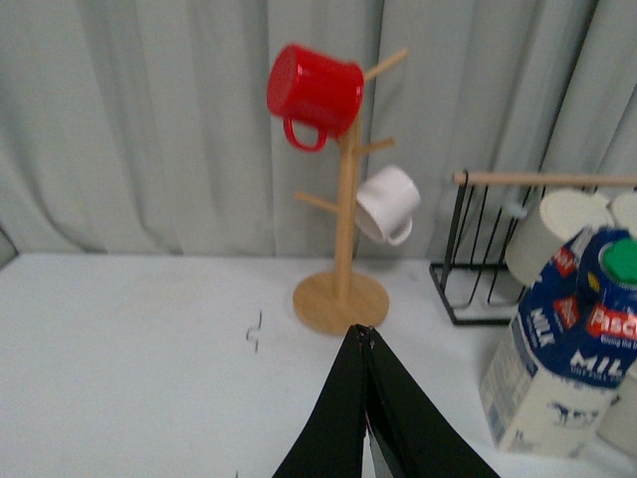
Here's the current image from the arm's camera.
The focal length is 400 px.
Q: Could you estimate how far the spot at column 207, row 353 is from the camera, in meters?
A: Roughly 0.449 meters
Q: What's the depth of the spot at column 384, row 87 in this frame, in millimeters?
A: Roughly 450 millimeters
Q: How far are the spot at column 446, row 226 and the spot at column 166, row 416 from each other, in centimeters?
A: Roughly 43.1 centimeters
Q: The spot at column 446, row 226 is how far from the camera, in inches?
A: Roughly 22.7 inches
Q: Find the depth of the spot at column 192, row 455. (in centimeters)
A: Roughly 34.4 centimeters
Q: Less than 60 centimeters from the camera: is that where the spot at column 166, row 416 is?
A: Yes
